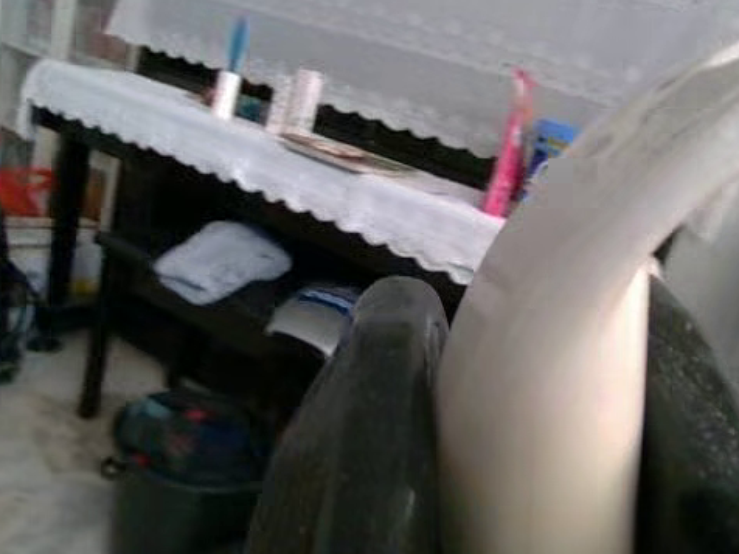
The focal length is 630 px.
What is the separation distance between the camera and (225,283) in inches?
43.15

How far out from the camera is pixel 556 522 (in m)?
0.057

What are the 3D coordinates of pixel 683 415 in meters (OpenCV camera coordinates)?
(0.030, 0.013, 0.059)

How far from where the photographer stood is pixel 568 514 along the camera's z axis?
0.057 m

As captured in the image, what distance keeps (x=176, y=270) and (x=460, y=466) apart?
106.9 centimetres

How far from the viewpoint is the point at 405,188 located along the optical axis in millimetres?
1018

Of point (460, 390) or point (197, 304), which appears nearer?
point (460, 390)

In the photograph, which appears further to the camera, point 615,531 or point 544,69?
point 544,69

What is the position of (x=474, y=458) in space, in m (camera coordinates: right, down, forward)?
(0.010, 0.017, 0.061)

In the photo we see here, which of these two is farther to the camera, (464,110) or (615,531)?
(464,110)

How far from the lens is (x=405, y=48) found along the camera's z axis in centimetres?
123.0

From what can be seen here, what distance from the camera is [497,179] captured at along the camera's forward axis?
0.974m

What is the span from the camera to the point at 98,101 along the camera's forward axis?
50.09 inches

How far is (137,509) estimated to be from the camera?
3.077ft

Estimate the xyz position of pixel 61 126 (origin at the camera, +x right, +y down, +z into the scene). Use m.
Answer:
(-0.624, -0.307, 1.327)

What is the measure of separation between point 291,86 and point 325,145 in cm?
13.1

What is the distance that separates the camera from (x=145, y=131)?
122.5 centimetres

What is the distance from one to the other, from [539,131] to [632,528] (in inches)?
38.24

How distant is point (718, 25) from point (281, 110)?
0.743m

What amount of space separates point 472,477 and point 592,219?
2.8cm

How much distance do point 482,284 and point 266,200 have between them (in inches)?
43.12
